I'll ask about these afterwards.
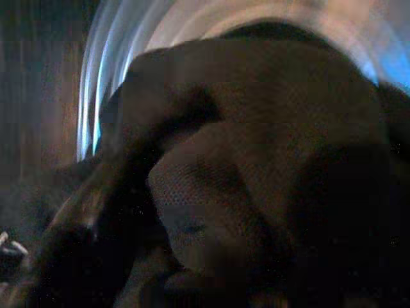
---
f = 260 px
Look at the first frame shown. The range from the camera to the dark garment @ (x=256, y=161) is 56mm.
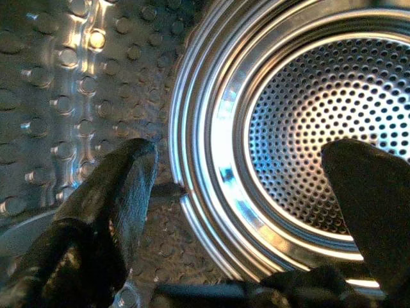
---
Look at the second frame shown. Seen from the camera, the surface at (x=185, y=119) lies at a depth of 481mm.
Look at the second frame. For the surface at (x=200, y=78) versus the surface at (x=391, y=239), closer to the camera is the surface at (x=391, y=239).
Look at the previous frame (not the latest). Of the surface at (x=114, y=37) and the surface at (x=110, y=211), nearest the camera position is the surface at (x=110, y=211).
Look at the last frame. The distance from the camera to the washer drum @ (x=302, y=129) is 459mm.
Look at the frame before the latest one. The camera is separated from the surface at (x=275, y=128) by 58mm.
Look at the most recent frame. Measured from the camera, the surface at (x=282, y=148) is 478mm away.
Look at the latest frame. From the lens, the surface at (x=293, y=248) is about 447mm away.
